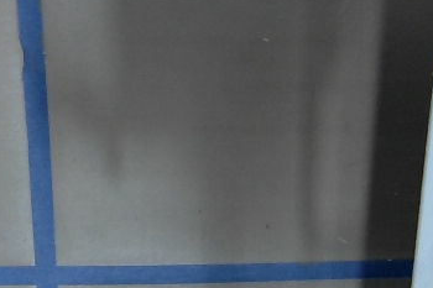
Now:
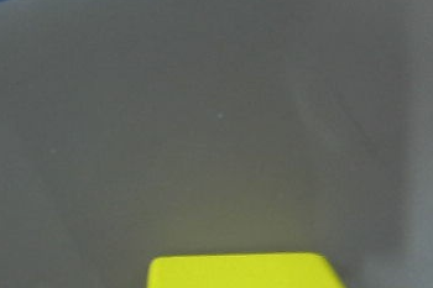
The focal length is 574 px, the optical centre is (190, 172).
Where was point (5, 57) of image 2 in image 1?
out of view
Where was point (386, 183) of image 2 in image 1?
out of view
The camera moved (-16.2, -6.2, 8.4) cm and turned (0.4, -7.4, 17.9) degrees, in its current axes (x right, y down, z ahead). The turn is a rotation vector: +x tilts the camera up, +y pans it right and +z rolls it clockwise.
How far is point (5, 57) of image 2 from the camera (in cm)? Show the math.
In image 1: out of view, so can't triangulate
Depth ≈ 14.7 cm
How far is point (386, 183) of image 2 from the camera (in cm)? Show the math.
In image 1: out of view, so can't triangulate
Depth ≈ 15.8 cm
